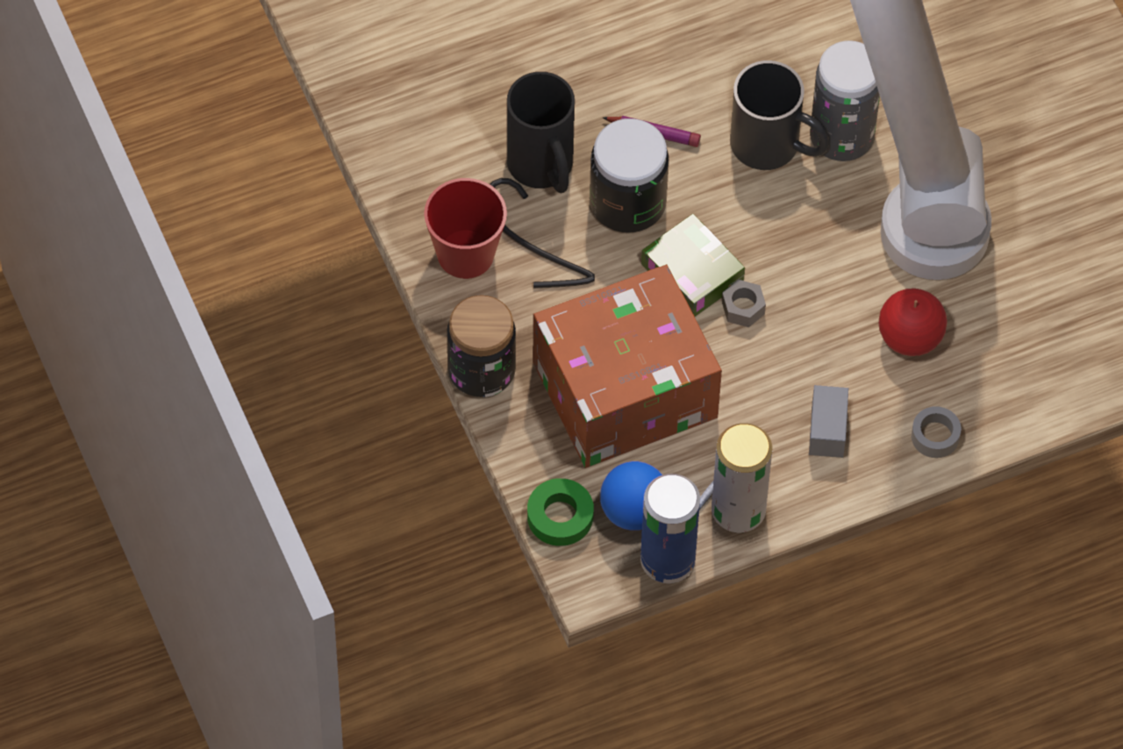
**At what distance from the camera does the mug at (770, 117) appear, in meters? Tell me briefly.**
4.94 m from the camera.

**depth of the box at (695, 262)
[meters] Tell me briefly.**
4.83 m from the camera.

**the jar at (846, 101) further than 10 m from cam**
nope

